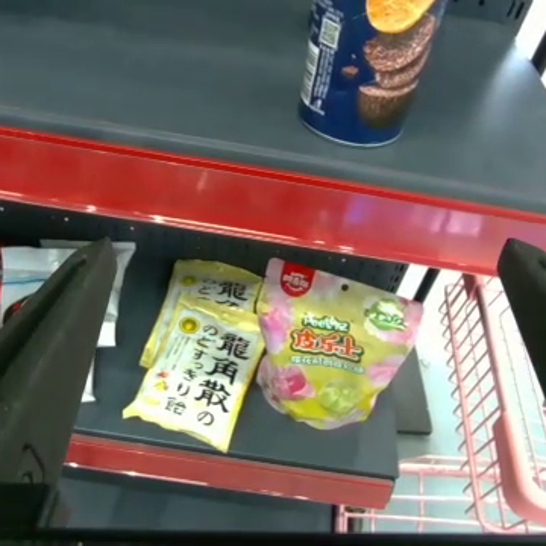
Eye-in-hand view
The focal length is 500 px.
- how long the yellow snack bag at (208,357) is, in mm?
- About 175 millimeters.
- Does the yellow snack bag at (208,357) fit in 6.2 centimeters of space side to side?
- Nope.
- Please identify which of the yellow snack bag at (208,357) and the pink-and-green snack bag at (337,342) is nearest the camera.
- The pink-and-green snack bag.
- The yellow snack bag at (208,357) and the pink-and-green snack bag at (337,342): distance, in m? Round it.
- About 0.18 meters.
